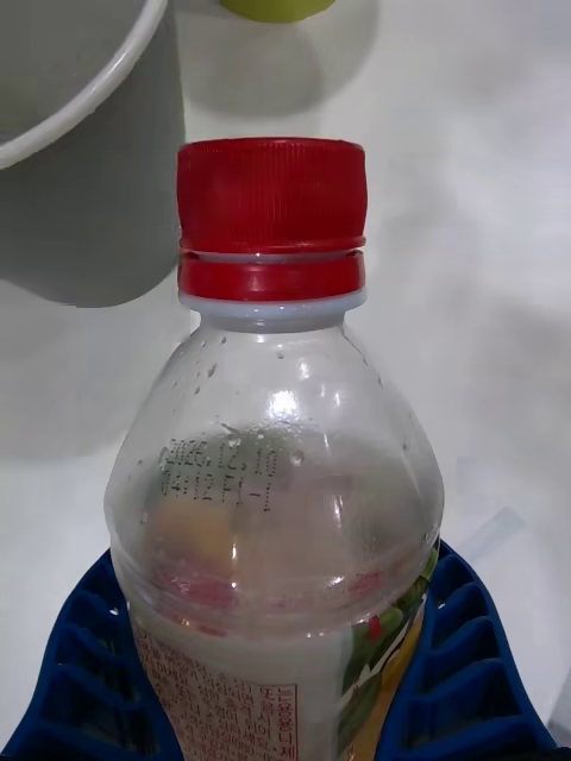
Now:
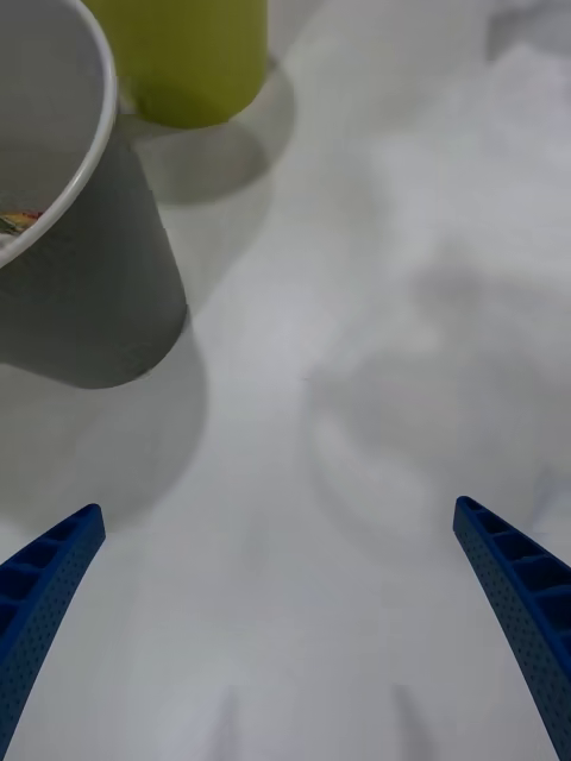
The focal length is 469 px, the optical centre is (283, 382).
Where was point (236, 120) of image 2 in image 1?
[303, 26]
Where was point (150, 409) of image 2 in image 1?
[125, 342]
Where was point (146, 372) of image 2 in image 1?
[130, 300]
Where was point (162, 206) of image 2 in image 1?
[192, 107]
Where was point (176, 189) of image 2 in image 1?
[213, 91]
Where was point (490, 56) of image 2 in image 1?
out of view
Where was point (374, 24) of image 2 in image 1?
out of view
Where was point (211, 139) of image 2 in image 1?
[268, 41]
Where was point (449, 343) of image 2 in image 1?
[458, 359]
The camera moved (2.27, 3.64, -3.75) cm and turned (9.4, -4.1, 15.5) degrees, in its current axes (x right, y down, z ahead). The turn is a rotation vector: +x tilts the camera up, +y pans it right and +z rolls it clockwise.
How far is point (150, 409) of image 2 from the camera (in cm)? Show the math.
Same point in image 1: (125, 342)
Lens distortion: small
Without the rotation = (125, 342) rotated by (-9.4, 4.1, -15.5) degrees = (166, 457)
Parallax in y = 457 - 409 = 48 px
Pixels from centre = 457 - 382 = 75 px
Depth = (focal length · move down - pixels from centre · move ahead) / parallax = (469 · 3.64 - 75 · (-3.75)) / 48 = (1707.16 - (-281.25)) / 48 = 1988.41 / 48 = 41.4 cm
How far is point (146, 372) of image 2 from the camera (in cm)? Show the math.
Same point in image 1: (130, 300)
Lens distortion: small
Without the rotation = (130, 300) rotated by (-9.4, 4.1, -15.5) degrees = (162, 416)
Parallax in y = 416 - 372 = 44 px
Pixels from centre = 416 - 382 = 34 px
Depth = (focal length · move down - pixels from centre · move ahead) / parallax = (469 · 3.64 - 34 · (-3.75)) / 44 = (1707.16 - (-127.5)) / 44 = 1834.66 / 44 = 41.7 cm
